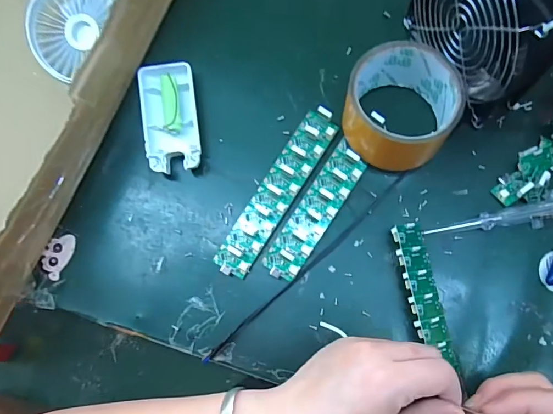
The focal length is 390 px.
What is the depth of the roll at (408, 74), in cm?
32.2
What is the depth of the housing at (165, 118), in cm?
34.2
